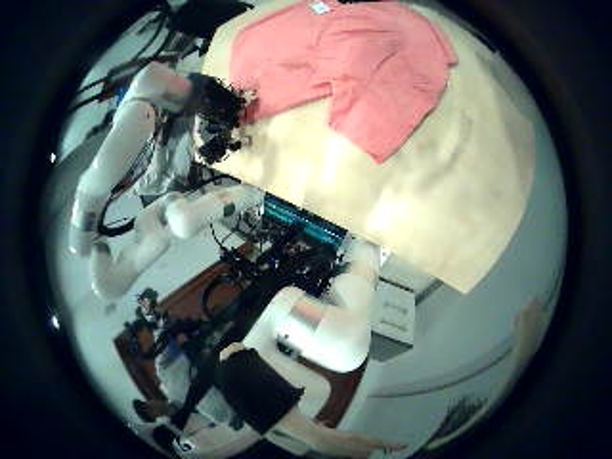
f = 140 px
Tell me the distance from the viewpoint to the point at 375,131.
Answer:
That's 23.2 centimetres.
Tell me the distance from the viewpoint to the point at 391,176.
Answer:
That's 26.3 centimetres.
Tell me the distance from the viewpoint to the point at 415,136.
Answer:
That's 20.2 centimetres.
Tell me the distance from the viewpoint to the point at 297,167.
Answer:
That's 36.6 centimetres.
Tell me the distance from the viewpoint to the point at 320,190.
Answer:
That's 36.1 centimetres.
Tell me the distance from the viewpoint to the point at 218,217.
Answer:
That's 41.1 centimetres.
